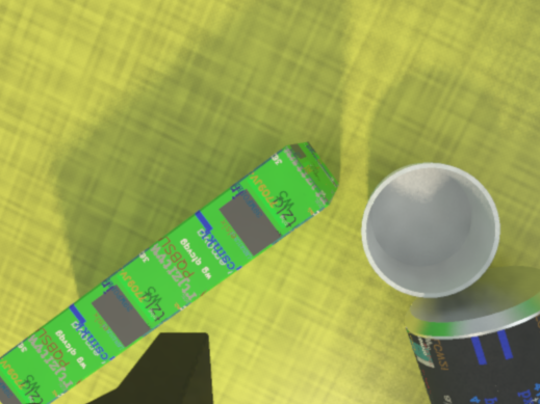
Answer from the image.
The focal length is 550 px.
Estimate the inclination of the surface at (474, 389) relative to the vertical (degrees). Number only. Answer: 63
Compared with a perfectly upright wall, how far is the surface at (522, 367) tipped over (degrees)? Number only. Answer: 82
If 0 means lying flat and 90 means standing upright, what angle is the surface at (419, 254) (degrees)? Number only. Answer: 0
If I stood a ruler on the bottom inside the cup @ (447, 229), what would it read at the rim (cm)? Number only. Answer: 3.6
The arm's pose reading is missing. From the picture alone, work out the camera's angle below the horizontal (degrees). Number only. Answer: 78
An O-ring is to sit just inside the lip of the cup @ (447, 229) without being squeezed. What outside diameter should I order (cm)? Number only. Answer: 5.2
